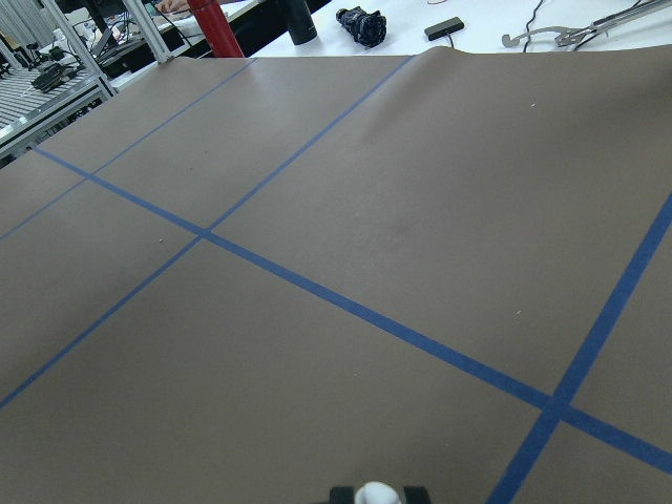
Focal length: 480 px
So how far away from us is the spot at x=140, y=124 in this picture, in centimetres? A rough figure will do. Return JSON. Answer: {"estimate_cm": 94}
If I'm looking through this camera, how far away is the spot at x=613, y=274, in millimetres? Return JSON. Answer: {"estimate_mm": 316}
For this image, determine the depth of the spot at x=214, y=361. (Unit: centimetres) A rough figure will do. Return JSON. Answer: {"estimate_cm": 39}
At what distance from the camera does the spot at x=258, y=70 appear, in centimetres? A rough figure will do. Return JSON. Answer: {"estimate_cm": 92}
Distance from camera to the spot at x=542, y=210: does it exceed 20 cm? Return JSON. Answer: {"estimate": true}
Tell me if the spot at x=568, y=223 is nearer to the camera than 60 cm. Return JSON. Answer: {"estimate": true}
